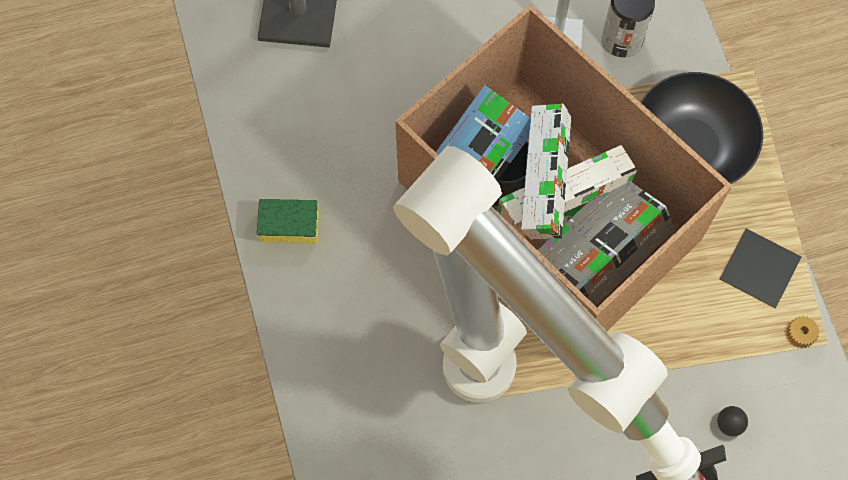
Kindly provide the distance between the box at x=490, y=132 and the gear at x=804, y=326.

~0.54 m.

Depth estimate for the bowl at x=710, y=120, please.

~2.08 m.

From where this photo was taken, how far away is the box at x=490, y=132?

~1.88 m.

The gear at x=804, y=326 — depth?

~1.96 m.

